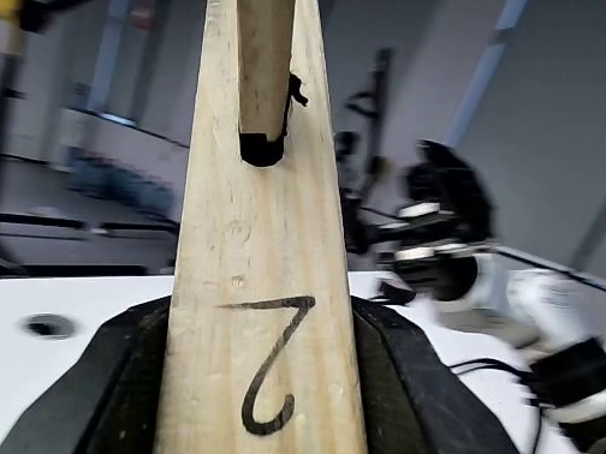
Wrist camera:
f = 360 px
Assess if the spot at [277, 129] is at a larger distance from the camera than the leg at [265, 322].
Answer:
Yep
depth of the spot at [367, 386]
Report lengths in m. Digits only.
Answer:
0.072
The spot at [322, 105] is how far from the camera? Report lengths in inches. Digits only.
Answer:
4.4
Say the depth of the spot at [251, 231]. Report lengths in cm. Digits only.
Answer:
8.9
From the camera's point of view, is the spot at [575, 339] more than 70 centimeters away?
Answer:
Nope
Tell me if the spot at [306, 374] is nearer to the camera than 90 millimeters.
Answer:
Yep
